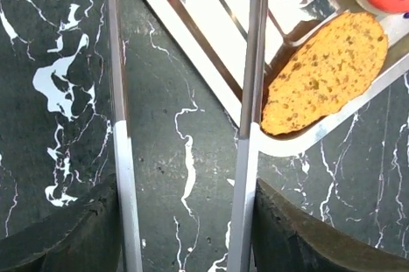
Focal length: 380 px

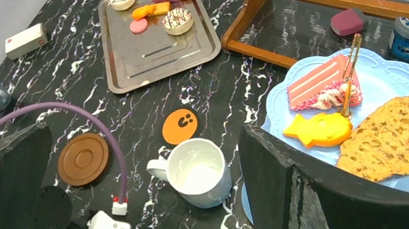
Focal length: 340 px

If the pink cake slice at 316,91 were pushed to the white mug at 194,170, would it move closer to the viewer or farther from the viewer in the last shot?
farther
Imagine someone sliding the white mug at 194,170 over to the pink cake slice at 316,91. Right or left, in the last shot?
right
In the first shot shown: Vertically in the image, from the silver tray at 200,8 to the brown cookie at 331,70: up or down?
down
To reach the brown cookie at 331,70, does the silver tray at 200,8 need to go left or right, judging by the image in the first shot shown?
right
